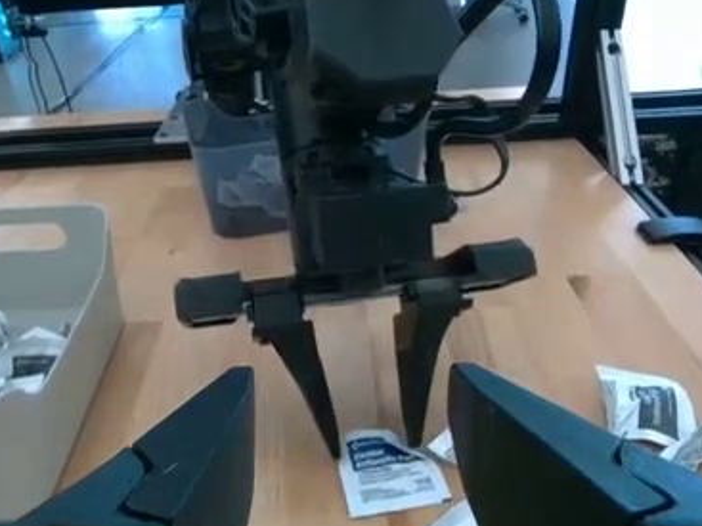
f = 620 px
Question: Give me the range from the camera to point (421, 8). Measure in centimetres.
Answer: 25.2 centimetres.

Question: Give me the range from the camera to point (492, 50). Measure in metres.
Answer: I'd say 3.489 metres.

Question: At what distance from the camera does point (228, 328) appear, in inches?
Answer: Around 16.1 inches.

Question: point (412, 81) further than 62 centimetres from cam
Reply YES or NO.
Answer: NO

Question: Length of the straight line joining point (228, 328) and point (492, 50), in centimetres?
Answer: It comes to 341.0 centimetres.

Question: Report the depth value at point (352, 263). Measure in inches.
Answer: It's roughly 10.5 inches from the lens.

